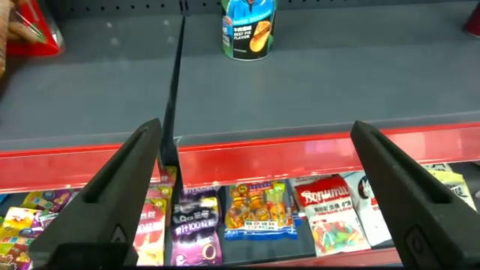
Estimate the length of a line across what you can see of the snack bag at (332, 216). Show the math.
Physical size ~ 10.9 cm
Opposite edges: (309, 224), (354, 210)
Size in pixels = sqrt((354 - 309)**2 + (224 - 210)**2) = 47 px
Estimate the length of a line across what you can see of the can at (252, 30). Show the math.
Physical size ~ 6.0 cm
Opposite edges: (222, 30), (273, 30)
Size in pixels = 273 - 222 = 51 px
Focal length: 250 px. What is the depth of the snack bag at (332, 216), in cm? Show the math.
Depth = focal length * physical size / size in pixels = 250 * 10.9 / 47 = 58.0 cm
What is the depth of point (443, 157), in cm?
23.3
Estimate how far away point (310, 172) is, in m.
0.227
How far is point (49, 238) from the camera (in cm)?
6.4
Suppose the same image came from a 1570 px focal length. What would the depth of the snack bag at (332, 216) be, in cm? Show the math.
Depth = focal length * physical size / size in pixels = 1570 * 10.9 / 47 = 364.1 cm
